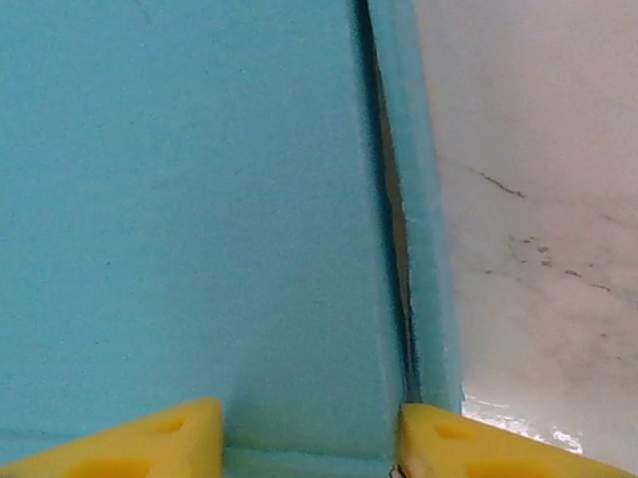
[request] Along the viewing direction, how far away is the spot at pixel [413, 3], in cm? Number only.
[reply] 11.0
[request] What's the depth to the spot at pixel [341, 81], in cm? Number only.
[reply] 8.8
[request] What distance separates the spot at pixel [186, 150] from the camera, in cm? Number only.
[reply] 9.9
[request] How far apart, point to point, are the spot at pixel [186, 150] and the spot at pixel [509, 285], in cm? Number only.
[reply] 7.2
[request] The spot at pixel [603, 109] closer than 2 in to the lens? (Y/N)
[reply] N
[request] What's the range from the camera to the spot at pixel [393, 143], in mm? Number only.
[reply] 104
